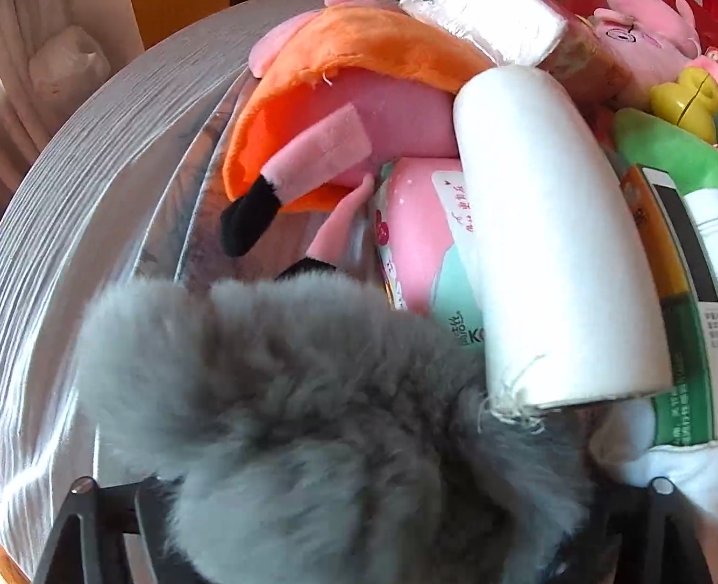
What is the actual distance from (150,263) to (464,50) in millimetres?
163

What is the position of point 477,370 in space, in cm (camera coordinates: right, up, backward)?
(2.4, -1.6, -6.3)

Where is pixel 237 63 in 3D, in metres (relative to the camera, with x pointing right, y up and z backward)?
(-0.105, 0.199, -0.222)

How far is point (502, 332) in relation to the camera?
0.196ft

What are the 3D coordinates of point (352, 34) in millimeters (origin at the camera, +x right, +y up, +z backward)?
(-3, 92, -92)

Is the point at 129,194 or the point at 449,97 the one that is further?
the point at 129,194

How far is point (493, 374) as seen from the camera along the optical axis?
0.193 ft

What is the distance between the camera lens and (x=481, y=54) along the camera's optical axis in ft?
0.360

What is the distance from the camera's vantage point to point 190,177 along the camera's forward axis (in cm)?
14.7

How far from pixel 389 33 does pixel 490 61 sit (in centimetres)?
4.8

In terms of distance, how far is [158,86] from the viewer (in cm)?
21.3

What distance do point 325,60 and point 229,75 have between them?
0.184 metres

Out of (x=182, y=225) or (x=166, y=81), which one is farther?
(x=166, y=81)

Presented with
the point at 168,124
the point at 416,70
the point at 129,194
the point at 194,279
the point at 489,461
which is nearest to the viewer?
the point at 489,461

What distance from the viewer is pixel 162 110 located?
0.637 feet

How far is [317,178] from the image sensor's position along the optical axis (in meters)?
0.106

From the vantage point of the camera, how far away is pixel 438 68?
0.289 feet

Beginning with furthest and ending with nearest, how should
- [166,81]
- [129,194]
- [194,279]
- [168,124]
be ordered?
[166,81]
[168,124]
[129,194]
[194,279]

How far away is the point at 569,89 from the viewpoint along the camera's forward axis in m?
0.108

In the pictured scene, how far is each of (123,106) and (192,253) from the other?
0.718ft

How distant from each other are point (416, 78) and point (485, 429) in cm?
9.7

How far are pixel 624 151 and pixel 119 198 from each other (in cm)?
28.5

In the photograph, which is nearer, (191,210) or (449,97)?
(449,97)
